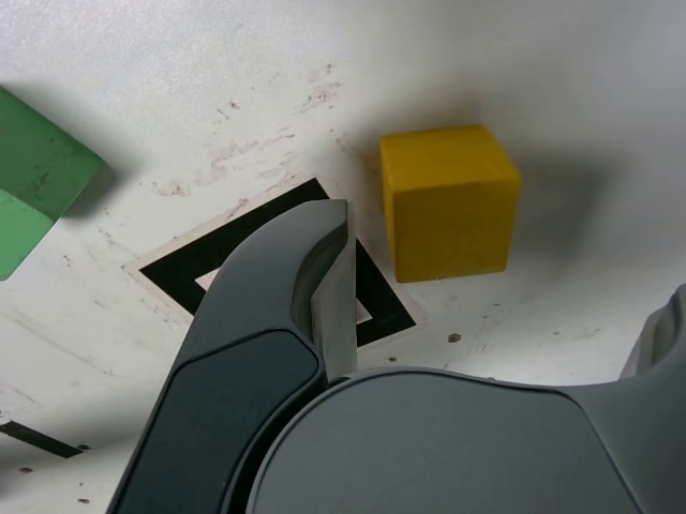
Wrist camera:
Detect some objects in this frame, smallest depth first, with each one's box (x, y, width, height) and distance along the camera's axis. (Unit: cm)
yellow cube: [381, 126, 140, 157]; 12.9 cm
green cube: [0, 88, 103, 193]; 13.5 cm

